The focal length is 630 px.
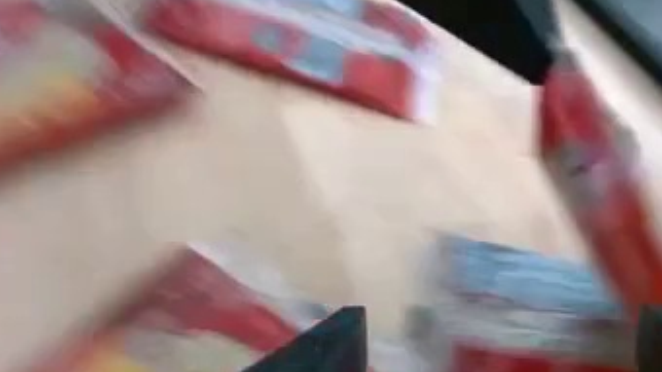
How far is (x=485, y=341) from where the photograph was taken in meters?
0.24

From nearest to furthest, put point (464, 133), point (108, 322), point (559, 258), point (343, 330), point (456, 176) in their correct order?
point (343, 330) → point (108, 322) → point (559, 258) → point (456, 176) → point (464, 133)

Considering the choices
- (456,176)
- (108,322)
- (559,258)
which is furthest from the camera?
(456,176)

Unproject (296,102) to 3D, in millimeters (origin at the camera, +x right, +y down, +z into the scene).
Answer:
(-16, -43, 341)

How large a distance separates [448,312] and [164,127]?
0.507 feet

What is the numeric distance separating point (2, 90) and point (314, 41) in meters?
0.15

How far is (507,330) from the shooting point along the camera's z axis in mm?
248

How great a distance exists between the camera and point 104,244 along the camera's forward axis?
9.99 inches

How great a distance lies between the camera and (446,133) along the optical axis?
347 millimetres

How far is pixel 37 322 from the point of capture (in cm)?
22.6

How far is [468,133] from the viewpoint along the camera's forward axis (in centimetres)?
35.1

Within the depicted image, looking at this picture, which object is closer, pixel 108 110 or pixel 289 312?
pixel 289 312

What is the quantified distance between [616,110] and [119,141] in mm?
305

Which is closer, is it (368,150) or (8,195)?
(8,195)

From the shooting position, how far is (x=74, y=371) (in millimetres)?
202

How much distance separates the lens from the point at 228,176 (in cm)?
29.2

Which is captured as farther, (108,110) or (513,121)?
(513,121)

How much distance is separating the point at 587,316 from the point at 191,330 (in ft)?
0.53

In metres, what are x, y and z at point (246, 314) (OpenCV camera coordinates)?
(-0.028, 0.045, 0.228)

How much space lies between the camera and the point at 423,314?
0.25m

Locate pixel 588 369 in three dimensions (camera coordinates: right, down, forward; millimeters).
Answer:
(103, 73, 236)

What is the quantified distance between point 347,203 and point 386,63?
0.11 metres

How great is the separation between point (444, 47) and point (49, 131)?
24.2cm
